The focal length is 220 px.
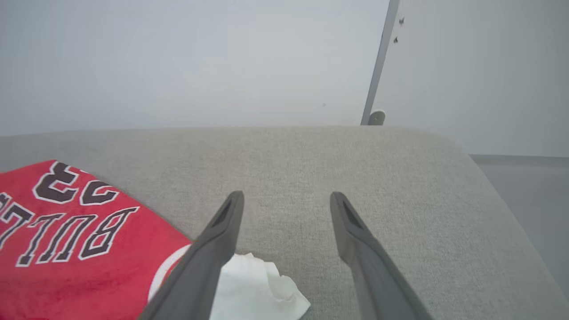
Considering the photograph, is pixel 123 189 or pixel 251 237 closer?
pixel 251 237

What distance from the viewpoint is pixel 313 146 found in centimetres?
36.8

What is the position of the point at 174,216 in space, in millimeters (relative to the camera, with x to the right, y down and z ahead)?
(-135, 70, 271)

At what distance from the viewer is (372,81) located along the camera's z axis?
20.59 inches

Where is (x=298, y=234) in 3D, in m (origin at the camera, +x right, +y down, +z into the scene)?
(0.017, 0.085, 0.253)

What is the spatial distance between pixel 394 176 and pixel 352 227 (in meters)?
0.269

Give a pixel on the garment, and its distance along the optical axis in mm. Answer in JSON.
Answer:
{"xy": [67, 249], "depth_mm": 203}

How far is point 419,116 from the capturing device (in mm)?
638

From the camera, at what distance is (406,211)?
10.87 inches

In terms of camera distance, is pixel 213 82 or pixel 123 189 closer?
pixel 123 189

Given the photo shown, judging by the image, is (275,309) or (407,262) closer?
(275,309)

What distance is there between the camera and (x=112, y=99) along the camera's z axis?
53.0 centimetres

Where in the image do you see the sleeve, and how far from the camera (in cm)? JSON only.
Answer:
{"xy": [254, 284], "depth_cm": 18.4}

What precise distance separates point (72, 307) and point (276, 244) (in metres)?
0.191

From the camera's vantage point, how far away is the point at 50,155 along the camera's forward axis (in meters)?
0.381

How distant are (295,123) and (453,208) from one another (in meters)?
0.390

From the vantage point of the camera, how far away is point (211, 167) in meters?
0.331

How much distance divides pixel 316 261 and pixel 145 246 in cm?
17.3

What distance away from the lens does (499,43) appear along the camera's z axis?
490 millimetres
